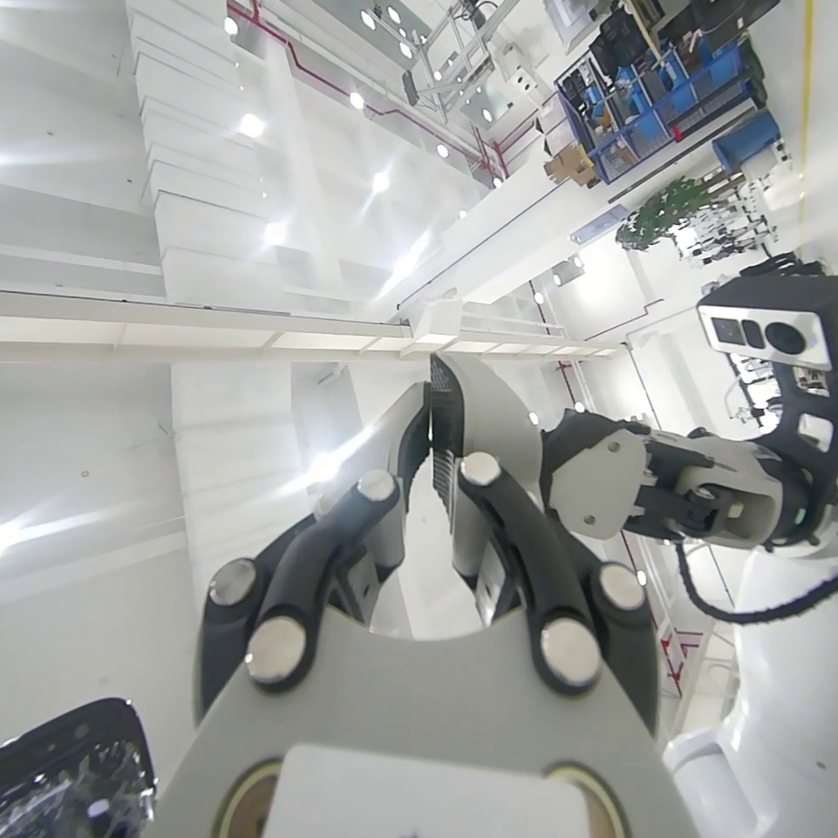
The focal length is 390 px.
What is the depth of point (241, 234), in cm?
439.9
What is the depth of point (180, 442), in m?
4.162
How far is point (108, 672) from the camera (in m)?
3.231
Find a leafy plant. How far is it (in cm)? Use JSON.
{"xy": [673, 204], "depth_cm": 493.5}
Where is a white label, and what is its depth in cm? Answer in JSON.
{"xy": [340, 806], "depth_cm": 4.5}
